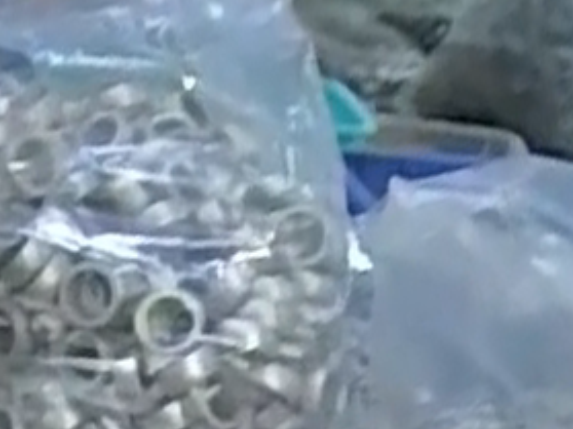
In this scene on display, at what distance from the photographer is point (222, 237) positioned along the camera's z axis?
0.61 metres

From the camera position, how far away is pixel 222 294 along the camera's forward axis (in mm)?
594

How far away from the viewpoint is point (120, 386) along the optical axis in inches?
23.15

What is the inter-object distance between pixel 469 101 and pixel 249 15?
0.82m

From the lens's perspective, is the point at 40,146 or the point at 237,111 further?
the point at 237,111

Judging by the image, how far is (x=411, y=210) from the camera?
597 millimetres

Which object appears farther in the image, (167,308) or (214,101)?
(214,101)

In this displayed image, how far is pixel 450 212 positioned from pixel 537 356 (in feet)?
0.38

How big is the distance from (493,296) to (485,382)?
56 mm

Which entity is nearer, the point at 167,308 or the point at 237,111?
the point at 167,308

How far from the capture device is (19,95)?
0.69 m

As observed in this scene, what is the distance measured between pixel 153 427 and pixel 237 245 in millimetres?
79

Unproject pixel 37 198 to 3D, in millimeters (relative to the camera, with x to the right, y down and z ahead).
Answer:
(-100, -7, 618)

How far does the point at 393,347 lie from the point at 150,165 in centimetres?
13.0

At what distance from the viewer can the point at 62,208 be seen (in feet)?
2.01

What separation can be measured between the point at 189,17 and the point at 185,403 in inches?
6.92

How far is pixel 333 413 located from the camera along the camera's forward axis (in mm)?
621

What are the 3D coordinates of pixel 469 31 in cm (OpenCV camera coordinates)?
(17.7, -17.8, 154.1)

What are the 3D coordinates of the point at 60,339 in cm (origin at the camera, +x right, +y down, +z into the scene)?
(-8.8, 4.9, 59.8)

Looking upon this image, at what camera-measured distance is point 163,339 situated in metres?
0.59

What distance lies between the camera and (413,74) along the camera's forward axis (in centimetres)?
161.4
